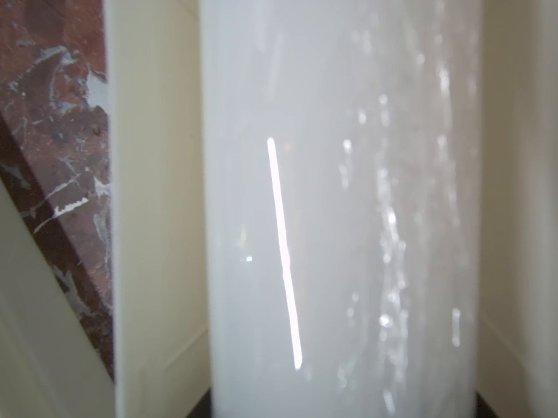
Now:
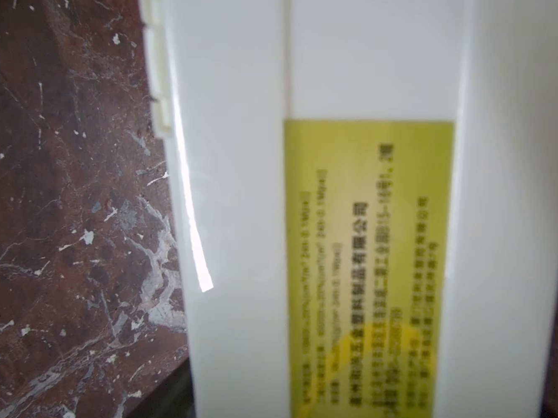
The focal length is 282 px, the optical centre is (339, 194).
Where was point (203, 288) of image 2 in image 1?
moved
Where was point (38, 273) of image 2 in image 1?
out of view
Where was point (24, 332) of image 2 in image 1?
out of view
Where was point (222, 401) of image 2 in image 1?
moved
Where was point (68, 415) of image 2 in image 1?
out of view
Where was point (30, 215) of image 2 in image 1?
out of view
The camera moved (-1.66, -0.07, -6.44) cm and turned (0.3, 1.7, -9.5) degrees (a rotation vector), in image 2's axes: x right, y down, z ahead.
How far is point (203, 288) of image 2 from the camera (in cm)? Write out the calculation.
Same point in image 1: it moved, so can't triangulate
Depth by eye ≈ 5.3 cm
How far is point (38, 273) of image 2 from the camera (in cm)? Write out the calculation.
Same point in image 1: out of view, so can't triangulate
Depth by eye ≈ 19.9 cm
